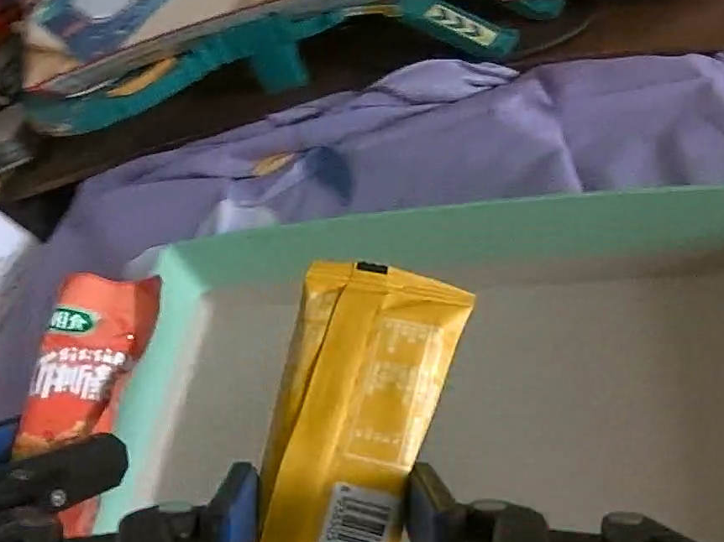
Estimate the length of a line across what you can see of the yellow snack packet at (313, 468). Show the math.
True size: about 3.0 cm
Edges: (266, 454), (402, 496)
Size in pixels = sqrt((402 - 266)^2 + (496 - 454)^2) = 142 px
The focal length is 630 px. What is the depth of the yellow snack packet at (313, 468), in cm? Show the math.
Depth = focal length * true size / size in pixels = 630 * 3.0 / 142 = 13.3 cm
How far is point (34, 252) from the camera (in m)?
0.598
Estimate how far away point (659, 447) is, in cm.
21.4
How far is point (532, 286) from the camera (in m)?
0.275
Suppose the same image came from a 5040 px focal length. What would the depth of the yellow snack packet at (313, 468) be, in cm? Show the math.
Depth = focal length * true size / size in pixels = 5040 * 3.0 / 142 = 106.5 cm
